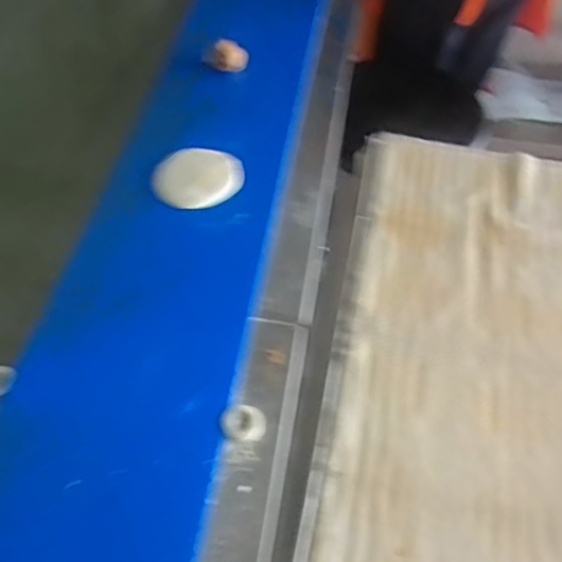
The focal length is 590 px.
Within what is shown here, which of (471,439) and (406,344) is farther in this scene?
(406,344)

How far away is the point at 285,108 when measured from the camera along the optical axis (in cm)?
76.4

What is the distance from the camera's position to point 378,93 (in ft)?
3.84

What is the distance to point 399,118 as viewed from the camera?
117.8 centimetres

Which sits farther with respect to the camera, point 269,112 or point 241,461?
point 269,112

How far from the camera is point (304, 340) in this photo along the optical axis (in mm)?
581

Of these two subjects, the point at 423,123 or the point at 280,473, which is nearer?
the point at 280,473

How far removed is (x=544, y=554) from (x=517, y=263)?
295 millimetres

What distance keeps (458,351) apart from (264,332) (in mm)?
188

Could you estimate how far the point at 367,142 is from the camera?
0.78 metres

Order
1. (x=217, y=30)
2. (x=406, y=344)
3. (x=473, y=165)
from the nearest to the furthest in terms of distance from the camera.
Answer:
(x=406, y=344)
(x=473, y=165)
(x=217, y=30)

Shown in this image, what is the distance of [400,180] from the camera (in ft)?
2.35

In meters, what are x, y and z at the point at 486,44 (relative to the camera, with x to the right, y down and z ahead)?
(0.454, -0.524, 1.306)

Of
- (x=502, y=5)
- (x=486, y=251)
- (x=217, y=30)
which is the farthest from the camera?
(x=502, y=5)

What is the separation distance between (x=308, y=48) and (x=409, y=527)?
25.62 inches

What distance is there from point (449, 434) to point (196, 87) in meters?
0.54

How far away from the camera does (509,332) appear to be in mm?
583

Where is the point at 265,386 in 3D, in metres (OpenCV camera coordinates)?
(-0.014, 0.097, 0.542)

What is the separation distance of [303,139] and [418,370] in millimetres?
336

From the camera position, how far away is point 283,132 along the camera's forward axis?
743mm

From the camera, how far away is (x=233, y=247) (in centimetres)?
62.5

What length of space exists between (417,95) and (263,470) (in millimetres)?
893

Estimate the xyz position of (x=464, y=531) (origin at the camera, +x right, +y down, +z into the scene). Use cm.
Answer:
(14.6, 19.9, 47.0)
